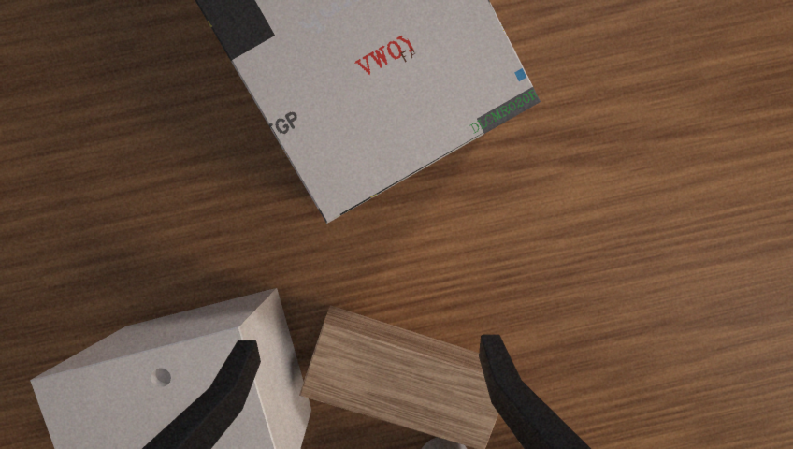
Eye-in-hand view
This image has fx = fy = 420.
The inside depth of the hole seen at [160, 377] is 0.4 cm.
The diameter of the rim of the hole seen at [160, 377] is 0.8 cm.
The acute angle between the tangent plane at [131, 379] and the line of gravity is 90 degrees.
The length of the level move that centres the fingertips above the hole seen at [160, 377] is 9.1 cm.
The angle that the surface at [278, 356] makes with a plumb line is 0 degrees.
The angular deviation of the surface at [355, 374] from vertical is 90 degrees.
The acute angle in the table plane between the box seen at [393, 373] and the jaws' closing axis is 20 degrees.
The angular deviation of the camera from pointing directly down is 6 degrees.
